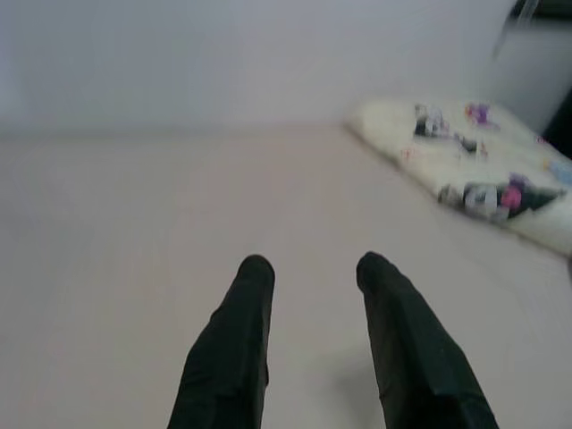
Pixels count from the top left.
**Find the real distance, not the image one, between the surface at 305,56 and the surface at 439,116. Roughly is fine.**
452 millimetres

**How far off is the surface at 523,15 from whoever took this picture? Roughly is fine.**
1120 millimetres

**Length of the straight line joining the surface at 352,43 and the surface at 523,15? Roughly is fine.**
611 millimetres

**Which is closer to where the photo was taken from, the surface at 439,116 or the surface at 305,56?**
The surface at 305,56

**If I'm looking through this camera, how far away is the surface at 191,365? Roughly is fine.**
71 millimetres

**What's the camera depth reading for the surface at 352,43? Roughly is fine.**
935 millimetres

